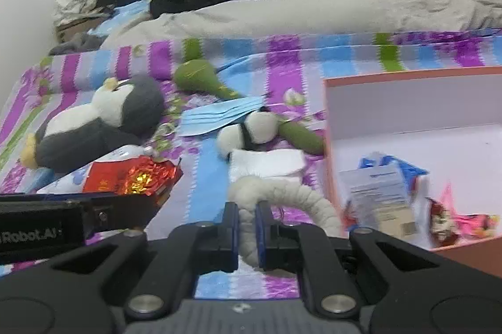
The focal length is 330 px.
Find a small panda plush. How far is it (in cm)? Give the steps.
Pixel: (258, 130)
Edge pixels: (218, 149), (278, 117)
Size in the image = sqrt((278 - 218)^2 + (149 - 117)^2) = 68 px
Actual size: about 11.3 cm
Depth = focal length * actual size / size in the image = 330 * 11.3 / 68 = 54.8 cm
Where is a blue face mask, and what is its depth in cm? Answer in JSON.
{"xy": [205, 119], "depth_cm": 63.8}
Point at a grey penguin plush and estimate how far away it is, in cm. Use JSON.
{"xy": [123, 114], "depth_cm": 61.2}
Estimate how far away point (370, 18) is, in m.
0.742
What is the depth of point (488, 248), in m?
0.213
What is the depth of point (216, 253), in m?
0.101
